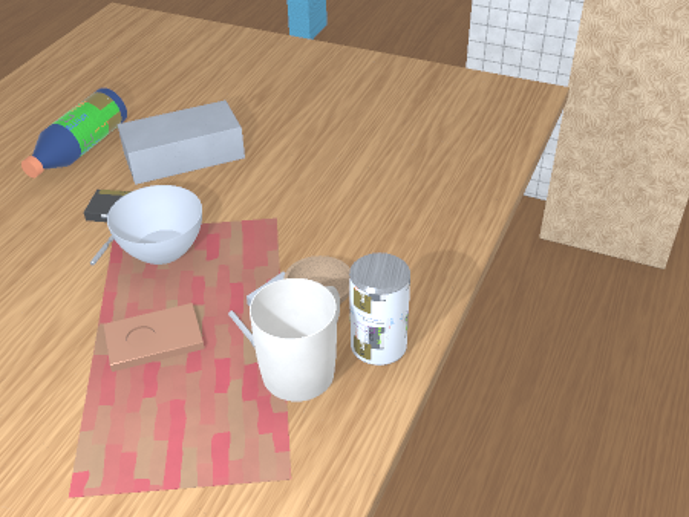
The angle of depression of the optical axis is 42 deg.
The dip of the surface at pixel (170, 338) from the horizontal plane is 0 deg.
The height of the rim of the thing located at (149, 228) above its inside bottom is 0.057 meters.
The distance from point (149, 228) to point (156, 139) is 0.156 meters.
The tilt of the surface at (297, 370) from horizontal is 88 deg.
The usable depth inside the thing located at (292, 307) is 0.099 meters.
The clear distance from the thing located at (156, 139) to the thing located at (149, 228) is 0.099 meters.
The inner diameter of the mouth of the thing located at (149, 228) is 0.122 meters.
